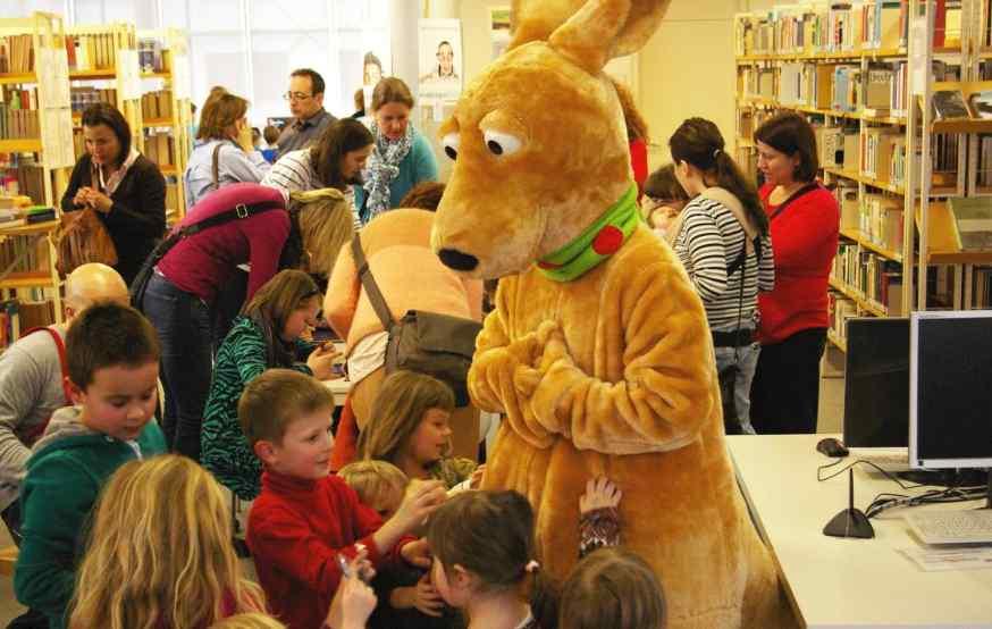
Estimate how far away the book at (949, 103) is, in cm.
498.4
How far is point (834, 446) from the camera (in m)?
3.686
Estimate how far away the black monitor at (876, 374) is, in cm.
327.9
